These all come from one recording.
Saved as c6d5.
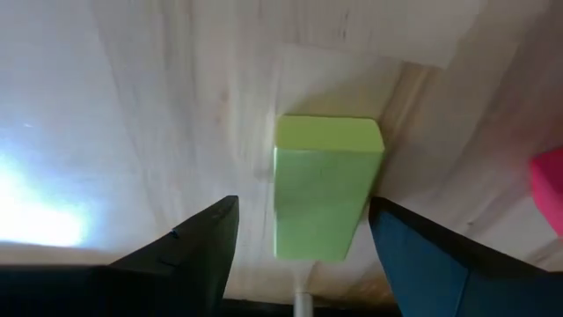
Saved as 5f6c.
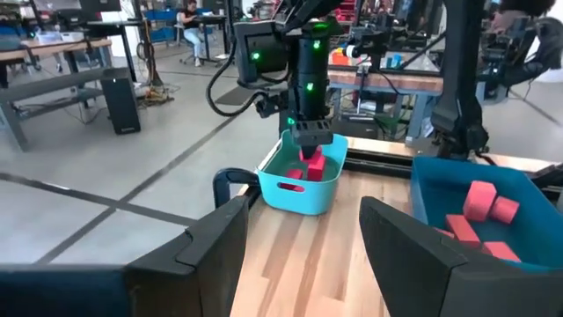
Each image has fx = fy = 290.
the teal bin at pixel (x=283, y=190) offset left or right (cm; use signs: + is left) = +1.1
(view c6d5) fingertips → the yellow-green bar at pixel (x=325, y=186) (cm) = 2.9
